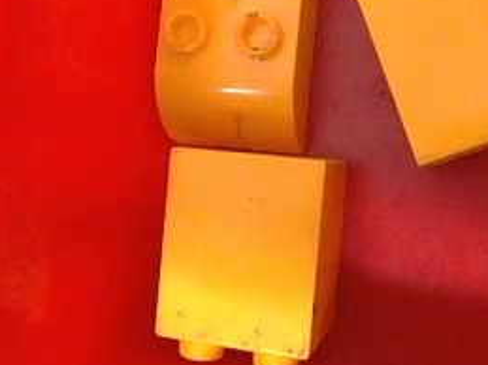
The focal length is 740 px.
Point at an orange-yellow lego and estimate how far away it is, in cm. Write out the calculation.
Position in the image: (251, 238)
Opposite edges: (242, 349), (259, 155)
Size in pixels = √((259 − 242)² + (349 − 155)²) = 195 px
Physical size ≈ 3.8 cm
Depth = focal length × physical size ÷ size in pixels = 740 × 3.8 ÷ 195 = 14.4 cm
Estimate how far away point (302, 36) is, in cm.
15.7
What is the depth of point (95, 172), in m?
0.145
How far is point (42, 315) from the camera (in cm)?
13.5
